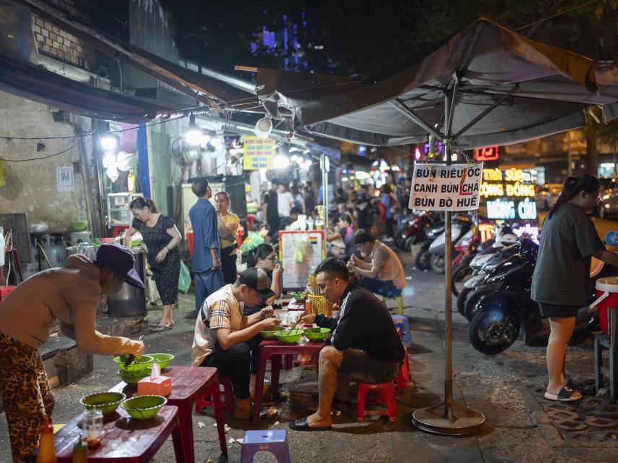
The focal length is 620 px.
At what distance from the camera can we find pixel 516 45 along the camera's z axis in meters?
4.28

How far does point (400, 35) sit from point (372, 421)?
22.7 metres

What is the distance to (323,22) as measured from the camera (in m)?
26.4

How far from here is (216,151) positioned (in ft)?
58.0

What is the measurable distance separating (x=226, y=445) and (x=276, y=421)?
0.78 m

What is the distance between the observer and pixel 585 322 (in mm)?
8220

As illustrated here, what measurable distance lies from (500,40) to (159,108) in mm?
6331

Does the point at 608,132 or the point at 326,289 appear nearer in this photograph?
the point at 326,289

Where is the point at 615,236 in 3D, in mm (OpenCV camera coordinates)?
(3999, 61, 8036)

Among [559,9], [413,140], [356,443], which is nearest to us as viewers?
[356,443]

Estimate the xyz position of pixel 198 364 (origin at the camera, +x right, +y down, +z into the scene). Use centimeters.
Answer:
(-101, 121, 565)

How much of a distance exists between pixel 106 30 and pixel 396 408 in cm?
958

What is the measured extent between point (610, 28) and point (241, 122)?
690 inches

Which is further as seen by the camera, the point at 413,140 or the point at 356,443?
the point at 413,140

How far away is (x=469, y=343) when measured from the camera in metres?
8.67

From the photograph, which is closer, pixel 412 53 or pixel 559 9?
pixel 559 9

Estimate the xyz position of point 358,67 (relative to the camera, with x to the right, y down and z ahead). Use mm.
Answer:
(2096, -6978, 26347)

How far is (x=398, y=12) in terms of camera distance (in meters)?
25.3

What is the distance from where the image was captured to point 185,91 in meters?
10.2

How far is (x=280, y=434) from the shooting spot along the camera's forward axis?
4437 millimetres

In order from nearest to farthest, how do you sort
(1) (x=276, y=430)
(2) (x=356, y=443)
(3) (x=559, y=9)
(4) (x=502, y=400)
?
(1) (x=276, y=430) → (2) (x=356, y=443) → (4) (x=502, y=400) → (3) (x=559, y=9)

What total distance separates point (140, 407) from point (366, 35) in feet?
78.9

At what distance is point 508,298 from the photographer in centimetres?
799
